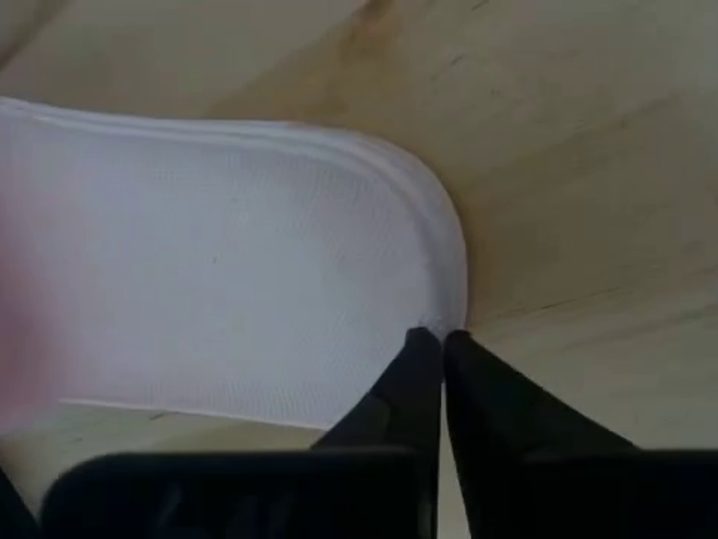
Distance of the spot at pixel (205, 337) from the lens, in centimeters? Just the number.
16
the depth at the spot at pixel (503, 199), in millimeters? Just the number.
116
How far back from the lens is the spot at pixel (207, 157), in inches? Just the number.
5
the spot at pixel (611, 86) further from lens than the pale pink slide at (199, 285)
No
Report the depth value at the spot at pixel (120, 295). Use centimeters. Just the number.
17
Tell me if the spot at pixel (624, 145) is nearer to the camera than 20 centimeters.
Yes
